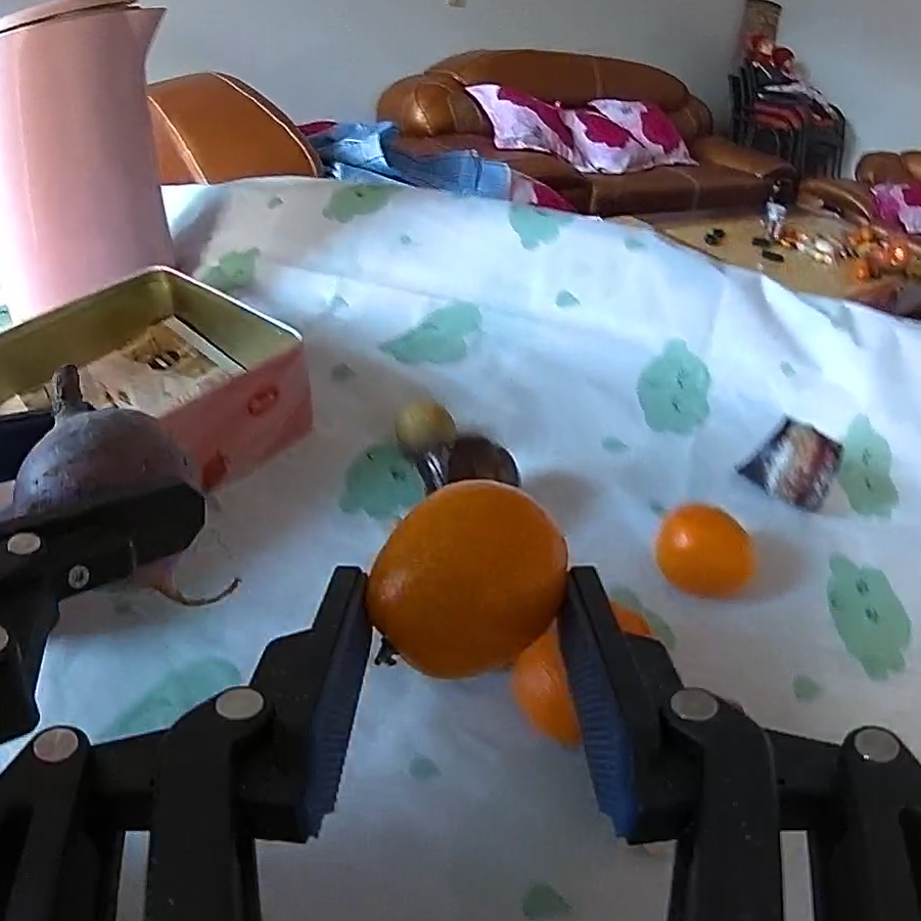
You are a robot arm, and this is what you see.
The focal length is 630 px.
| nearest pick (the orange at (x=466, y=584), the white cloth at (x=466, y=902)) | orange |
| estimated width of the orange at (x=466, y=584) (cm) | 3.7 |
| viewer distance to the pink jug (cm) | 28.2 |
